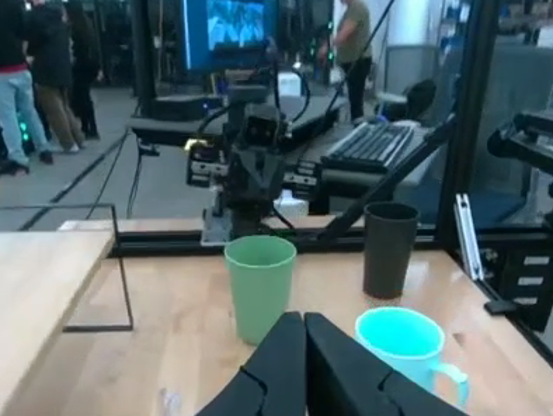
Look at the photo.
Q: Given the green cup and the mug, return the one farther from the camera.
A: green cup
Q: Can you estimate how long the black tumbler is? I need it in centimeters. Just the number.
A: 14.1
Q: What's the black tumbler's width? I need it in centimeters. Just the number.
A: 6.2
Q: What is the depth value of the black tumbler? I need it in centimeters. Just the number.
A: 67.7
